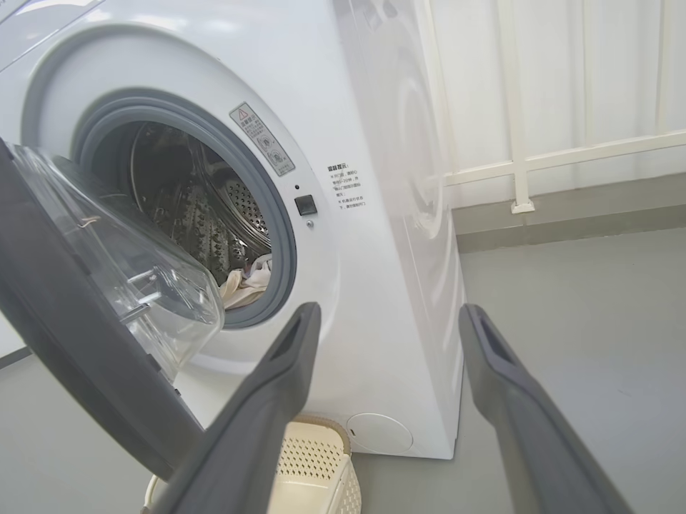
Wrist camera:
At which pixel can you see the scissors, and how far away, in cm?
not in the image

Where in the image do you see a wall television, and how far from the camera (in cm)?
can't see any wall television

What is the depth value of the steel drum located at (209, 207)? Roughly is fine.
about 88 cm

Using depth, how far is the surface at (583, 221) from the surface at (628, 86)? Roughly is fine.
about 43 cm

